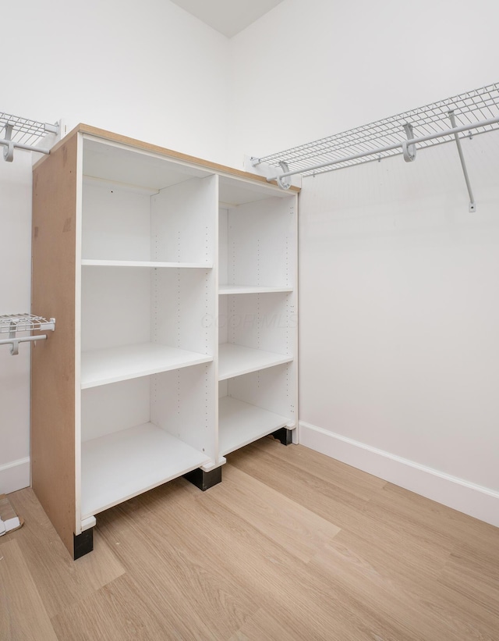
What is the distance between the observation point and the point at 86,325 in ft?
5.68

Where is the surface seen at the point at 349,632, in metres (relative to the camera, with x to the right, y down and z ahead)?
(0.27, 0.85, 0.97)

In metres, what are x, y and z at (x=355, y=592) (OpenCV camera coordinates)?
(0.32, 0.83, 1.10)

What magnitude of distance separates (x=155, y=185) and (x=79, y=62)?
24.4 inches

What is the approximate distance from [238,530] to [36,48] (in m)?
2.14

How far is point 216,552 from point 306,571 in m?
0.31

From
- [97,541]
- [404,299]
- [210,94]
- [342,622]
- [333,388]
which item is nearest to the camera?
[342,622]

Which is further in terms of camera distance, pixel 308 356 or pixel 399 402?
pixel 308 356

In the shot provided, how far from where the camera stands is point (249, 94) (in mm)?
2254

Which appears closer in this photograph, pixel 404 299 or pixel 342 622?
pixel 342 622

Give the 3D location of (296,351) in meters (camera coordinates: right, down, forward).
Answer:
(0.27, 0.18, 2.02)

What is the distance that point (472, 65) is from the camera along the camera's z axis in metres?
1.36

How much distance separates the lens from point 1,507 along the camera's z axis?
4.69 feet

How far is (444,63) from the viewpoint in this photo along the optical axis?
142 cm

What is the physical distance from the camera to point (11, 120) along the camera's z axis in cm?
128

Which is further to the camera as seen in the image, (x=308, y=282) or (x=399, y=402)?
(x=308, y=282)

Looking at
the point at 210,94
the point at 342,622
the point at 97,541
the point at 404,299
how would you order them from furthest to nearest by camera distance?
the point at 210,94
the point at 404,299
the point at 97,541
the point at 342,622

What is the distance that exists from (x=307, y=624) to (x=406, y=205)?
1.56 meters

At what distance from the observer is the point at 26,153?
4.96 feet

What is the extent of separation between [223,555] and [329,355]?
1054 millimetres

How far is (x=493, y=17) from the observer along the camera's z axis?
4.25 ft

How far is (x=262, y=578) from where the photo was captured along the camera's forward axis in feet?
3.76

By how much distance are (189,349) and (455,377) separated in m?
1.16
